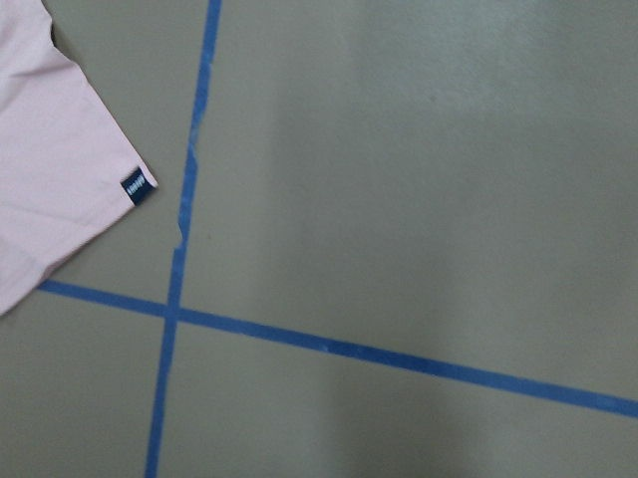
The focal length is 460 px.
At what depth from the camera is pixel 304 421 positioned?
31.3 cm

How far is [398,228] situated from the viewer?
29.8cm

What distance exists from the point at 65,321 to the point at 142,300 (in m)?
0.068

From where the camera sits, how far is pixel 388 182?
299 mm

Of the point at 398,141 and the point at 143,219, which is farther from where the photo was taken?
the point at 143,219

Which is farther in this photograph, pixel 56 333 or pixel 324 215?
pixel 56 333

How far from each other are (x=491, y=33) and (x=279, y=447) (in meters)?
0.304

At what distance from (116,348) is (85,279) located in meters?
0.057

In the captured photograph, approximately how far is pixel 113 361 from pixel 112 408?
0.035m

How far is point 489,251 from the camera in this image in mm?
286

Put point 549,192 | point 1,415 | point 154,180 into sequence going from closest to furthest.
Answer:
1. point 549,192
2. point 154,180
3. point 1,415

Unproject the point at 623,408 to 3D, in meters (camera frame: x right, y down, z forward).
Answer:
(0.180, 0.102, 0.272)

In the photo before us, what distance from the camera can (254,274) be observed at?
31.9 cm

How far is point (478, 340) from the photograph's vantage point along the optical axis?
28.9 centimetres

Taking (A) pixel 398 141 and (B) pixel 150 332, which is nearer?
(A) pixel 398 141

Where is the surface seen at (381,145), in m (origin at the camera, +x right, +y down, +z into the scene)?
(0.040, -0.060, 0.299)

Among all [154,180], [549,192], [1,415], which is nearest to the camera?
[549,192]

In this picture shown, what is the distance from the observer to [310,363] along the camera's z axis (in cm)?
31.2

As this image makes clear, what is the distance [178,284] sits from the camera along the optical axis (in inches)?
13.05

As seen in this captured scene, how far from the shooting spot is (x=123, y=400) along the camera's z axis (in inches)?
13.46

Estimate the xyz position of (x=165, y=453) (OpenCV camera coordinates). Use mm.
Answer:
(-112, 157, 335)

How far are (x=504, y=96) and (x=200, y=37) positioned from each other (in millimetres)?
210

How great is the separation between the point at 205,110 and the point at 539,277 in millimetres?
247
